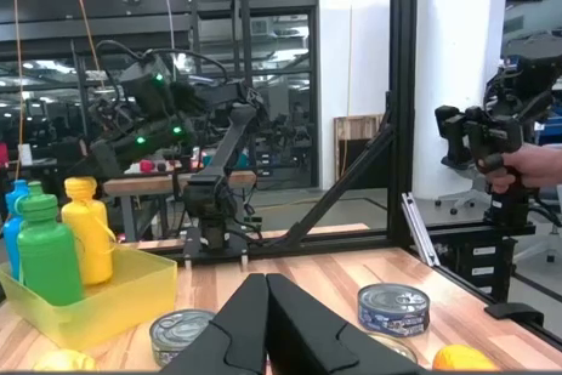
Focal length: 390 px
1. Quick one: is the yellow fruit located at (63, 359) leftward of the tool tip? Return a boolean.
True
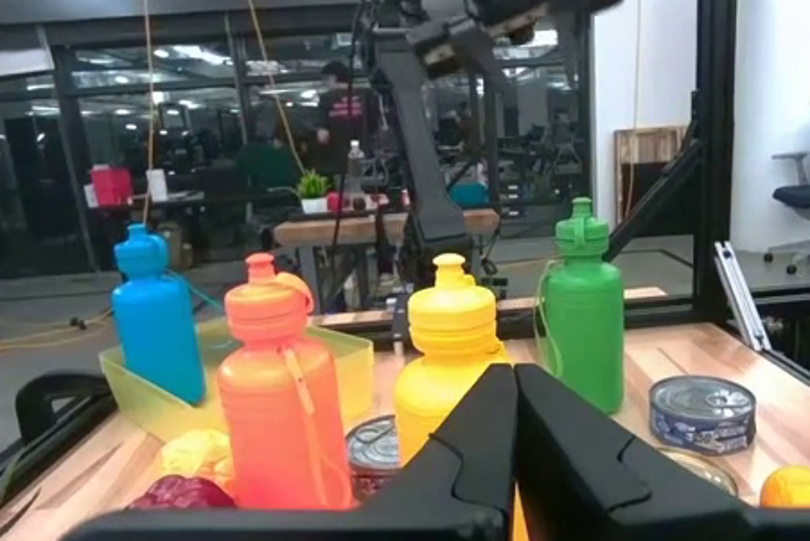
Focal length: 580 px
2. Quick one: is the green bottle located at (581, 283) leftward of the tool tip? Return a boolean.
False
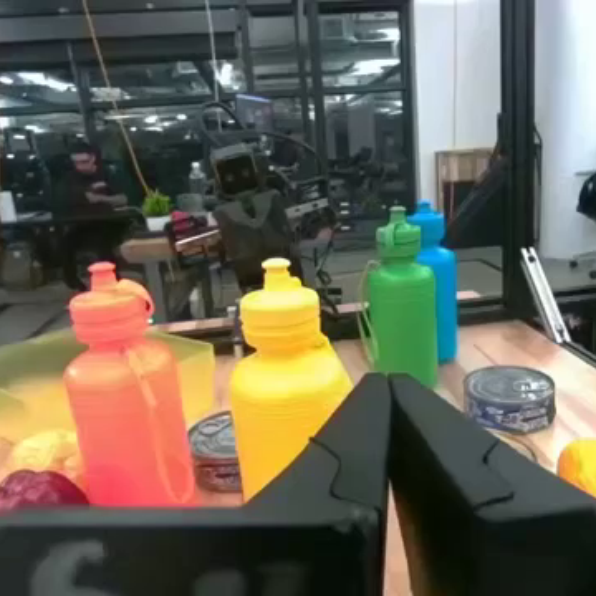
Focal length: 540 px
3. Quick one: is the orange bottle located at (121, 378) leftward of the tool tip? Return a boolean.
True
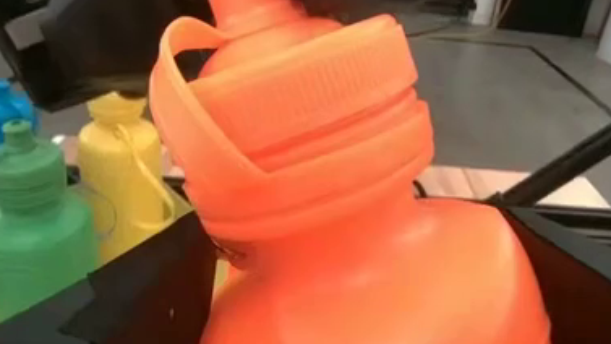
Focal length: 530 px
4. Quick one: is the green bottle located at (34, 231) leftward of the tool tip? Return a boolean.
True
